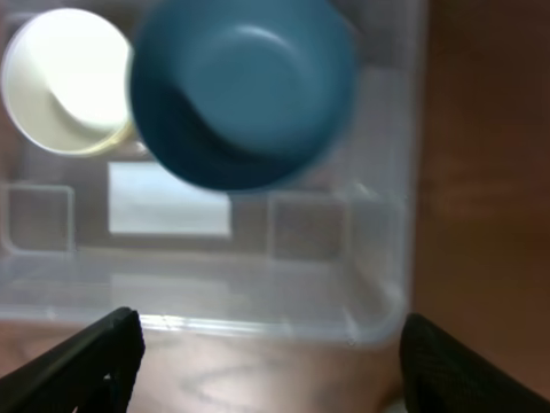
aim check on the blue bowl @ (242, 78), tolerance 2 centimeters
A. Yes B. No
B.
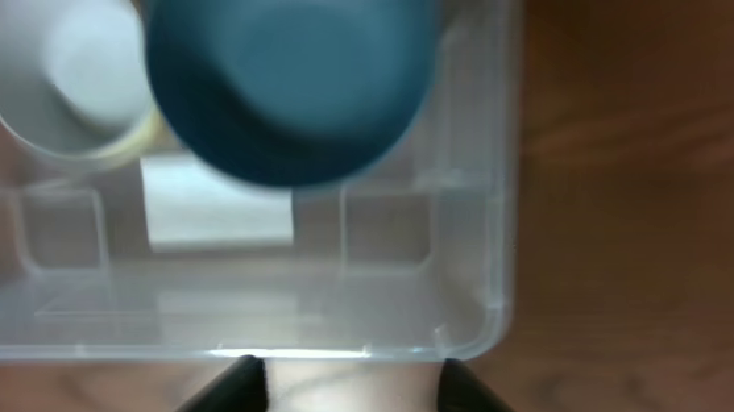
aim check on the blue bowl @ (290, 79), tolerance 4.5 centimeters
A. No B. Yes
A.
